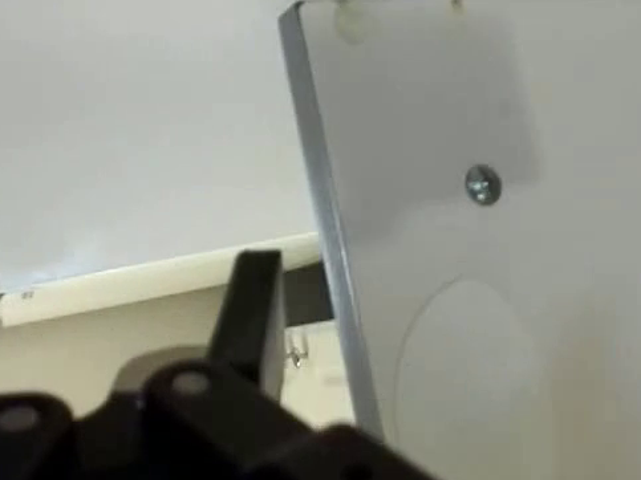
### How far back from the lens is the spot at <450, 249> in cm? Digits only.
21.2

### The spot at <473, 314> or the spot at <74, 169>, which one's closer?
spot at <473, 314>

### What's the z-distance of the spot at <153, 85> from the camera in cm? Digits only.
112.3

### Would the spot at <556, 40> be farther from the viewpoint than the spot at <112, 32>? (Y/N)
N

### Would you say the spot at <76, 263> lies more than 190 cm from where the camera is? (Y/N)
N

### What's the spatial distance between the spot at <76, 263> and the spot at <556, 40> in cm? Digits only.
92.1

